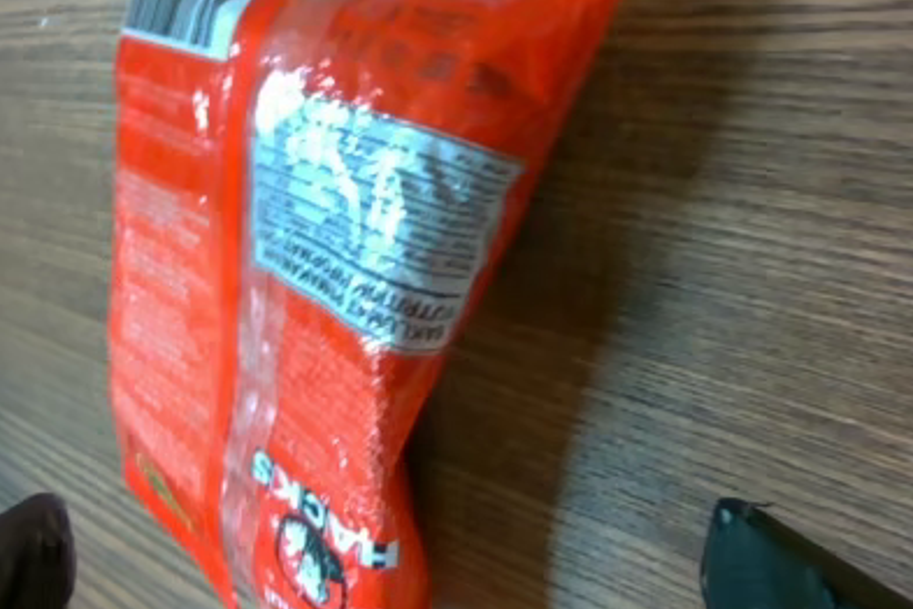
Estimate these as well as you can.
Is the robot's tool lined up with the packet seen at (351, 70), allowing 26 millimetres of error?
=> no
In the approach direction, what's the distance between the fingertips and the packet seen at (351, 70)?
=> 3.2 centimetres
